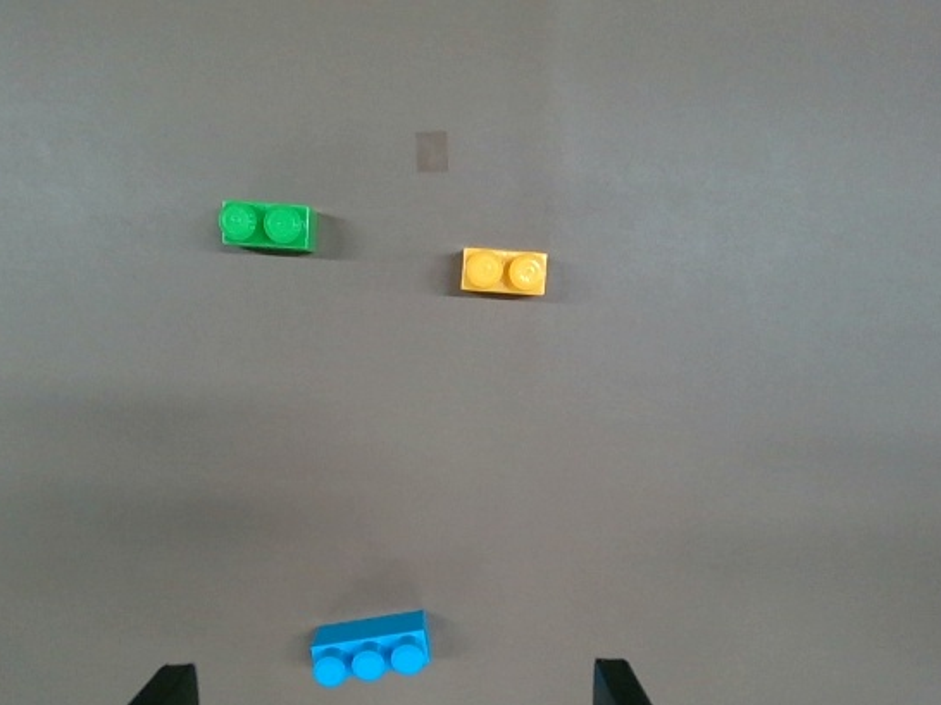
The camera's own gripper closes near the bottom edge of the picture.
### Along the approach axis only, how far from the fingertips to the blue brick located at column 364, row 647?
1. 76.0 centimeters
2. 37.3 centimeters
2

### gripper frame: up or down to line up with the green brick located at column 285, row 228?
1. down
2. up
2

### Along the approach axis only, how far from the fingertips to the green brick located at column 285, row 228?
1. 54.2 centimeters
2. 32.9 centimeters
2

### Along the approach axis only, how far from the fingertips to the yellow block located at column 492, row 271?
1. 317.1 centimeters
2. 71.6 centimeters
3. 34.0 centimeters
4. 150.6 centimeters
3

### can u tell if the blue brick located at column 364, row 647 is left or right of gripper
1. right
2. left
2

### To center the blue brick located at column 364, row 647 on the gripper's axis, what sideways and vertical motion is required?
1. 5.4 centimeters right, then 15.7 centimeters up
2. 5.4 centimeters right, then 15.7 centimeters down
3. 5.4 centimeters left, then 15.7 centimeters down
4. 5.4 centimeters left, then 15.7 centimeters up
3

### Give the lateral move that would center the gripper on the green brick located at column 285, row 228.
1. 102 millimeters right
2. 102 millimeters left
2

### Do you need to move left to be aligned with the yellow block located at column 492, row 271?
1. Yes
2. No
2

